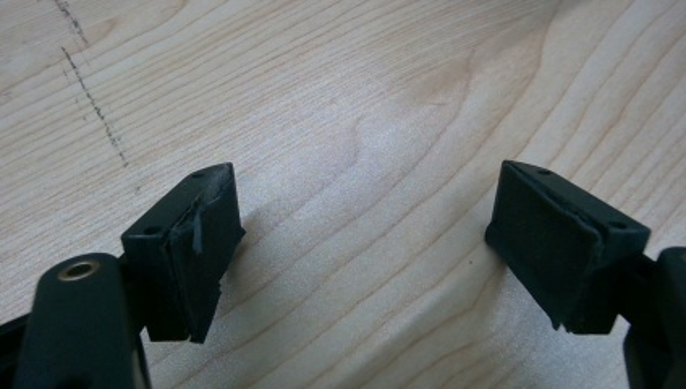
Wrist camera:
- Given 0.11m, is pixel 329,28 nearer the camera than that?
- no
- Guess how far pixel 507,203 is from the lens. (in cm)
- Maybe 8.5cm.
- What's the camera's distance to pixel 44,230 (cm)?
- About 10.6cm from the camera.
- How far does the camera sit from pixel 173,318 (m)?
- Depth: 0.068m.
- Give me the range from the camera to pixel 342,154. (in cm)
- Pixel 342,154 sits about 11.9cm away.
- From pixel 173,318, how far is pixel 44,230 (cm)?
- Roughly 7.1cm in a straight line.
